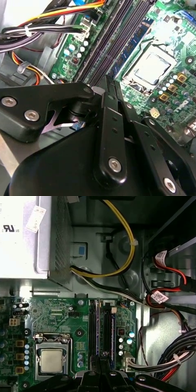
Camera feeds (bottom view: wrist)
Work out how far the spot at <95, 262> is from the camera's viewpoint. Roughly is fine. The spot at <95, 262> appears at a camera distance of 252 mm.
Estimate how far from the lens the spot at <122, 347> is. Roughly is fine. Looking through the camera, the spot at <122, 347> is about 228 mm away.
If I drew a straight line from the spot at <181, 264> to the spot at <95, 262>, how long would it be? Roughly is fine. A string stretched from the spot at <181, 264> to the spot at <95, 262> would measure 118 mm.
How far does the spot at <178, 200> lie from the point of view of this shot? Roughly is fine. The spot at <178, 200> appears at a camera distance of 180 mm.
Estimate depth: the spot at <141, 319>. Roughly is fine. The distance from the camera to the spot at <141, 319> is 251 mm.
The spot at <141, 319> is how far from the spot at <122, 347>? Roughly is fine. Between the spot at <122, 347> and the spot at <141, 319>, the distance is 52 mm.
